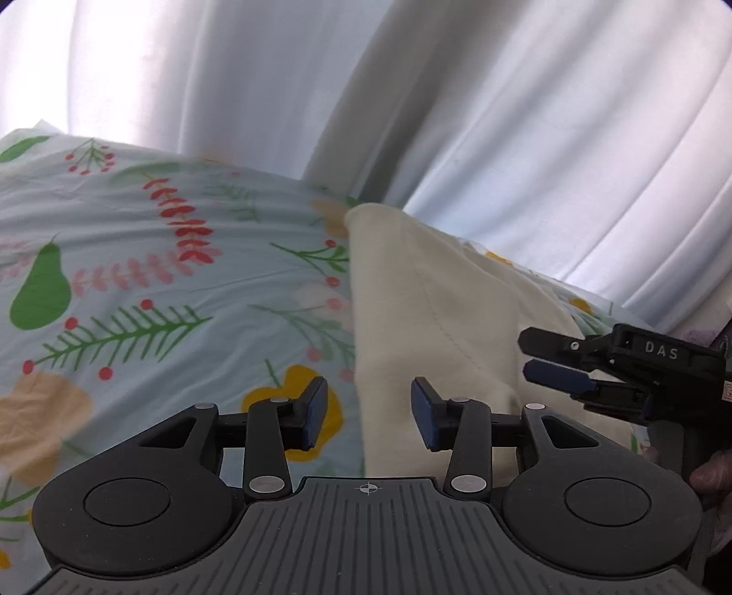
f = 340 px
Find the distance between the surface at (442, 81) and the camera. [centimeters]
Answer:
32.0 centimeters
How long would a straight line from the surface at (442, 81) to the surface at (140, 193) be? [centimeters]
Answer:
33.9 centimeters
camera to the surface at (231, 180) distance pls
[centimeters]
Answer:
32.8 centimeters
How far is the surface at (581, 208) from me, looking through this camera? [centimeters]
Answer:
44.2 centimeters
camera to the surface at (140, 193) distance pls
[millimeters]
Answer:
265 millimeters
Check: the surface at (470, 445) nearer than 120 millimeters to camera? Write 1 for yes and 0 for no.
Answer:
1
